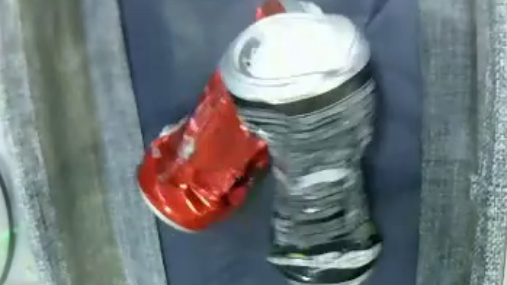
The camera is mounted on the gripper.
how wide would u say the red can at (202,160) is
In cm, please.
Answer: From the image, the width of the red can at (202,160) is estimated at 6.0 cm.
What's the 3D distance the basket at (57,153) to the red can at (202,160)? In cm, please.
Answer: A string stretched from the basket to the red can at (202,160) would measure 8.2 cm.
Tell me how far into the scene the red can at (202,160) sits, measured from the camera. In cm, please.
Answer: The depth of the red can at (202,160) is 24.8 cm.
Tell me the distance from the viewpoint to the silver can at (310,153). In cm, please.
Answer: From the viewpoint of this photo, the silver can at (310,153) is 24.1 cm away.
